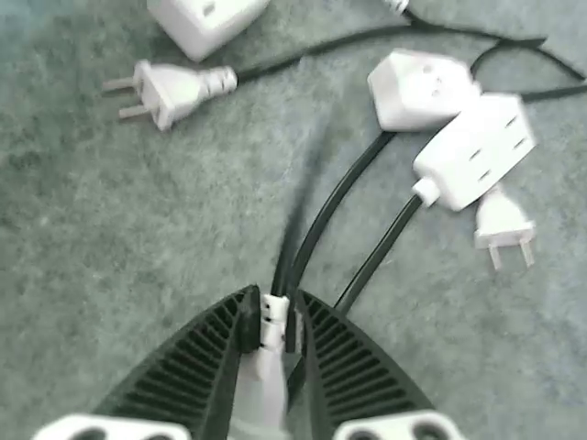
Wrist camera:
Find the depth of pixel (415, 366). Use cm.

The z-distance from the camera to pixel (415, 366) is 16.8 centimeters.

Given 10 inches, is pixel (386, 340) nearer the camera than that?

Yep

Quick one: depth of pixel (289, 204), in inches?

Pixel (289, 204) appears at a camera distance of 6.6 inches.

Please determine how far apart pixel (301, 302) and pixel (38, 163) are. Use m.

The distance separating pixel (301, 302) and pixel (38, 163) is roughly 0.103 meters.

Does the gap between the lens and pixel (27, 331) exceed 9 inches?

Nope

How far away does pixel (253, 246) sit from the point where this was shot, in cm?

Looking through the camera, pixel (253, 246) is about 15.9 centimeters away.

